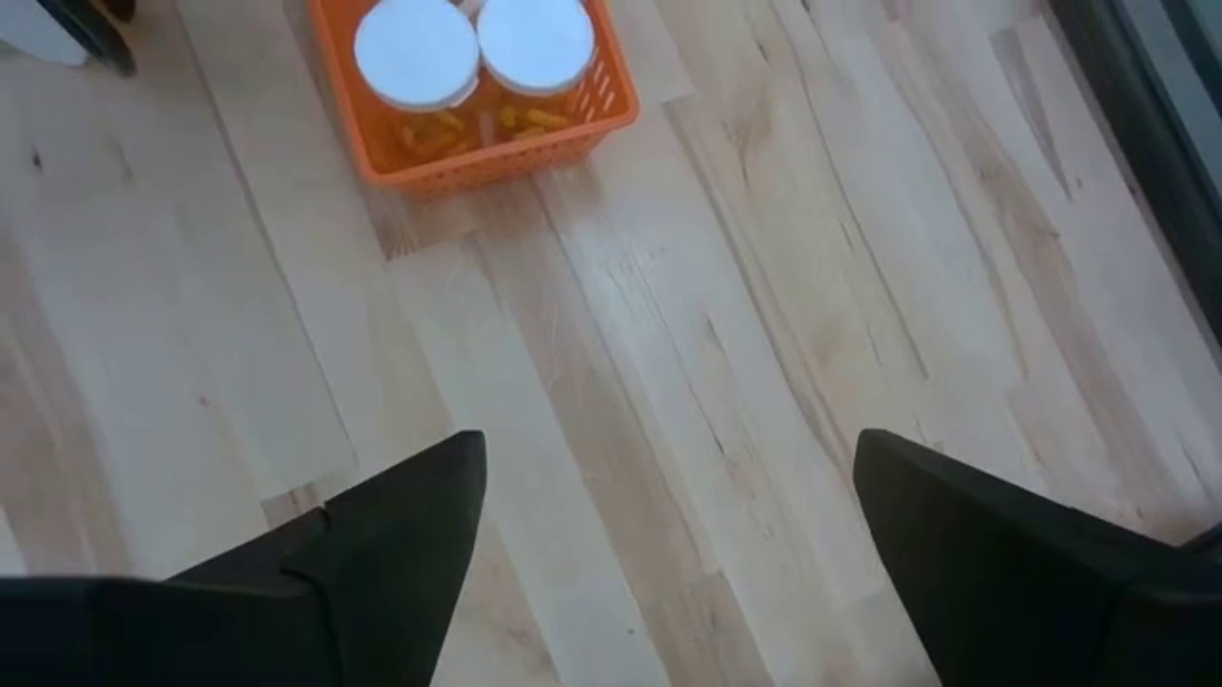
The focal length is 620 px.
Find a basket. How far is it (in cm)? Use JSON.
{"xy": [600, 104], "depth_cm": 27.4}
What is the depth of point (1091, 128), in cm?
35.3
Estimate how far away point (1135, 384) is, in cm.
33.6
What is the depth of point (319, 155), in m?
0.288
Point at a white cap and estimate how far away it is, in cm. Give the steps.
Position in the image: (417, 46)
Edge pixels: (356, 55), (478, 55)
Size in pixels = 478 - 356 = 122 px
True size: about 4.4 cm
Depth = focal length * true size / size in pixels = 620 * 4.4 / 122 = 22.4 cm
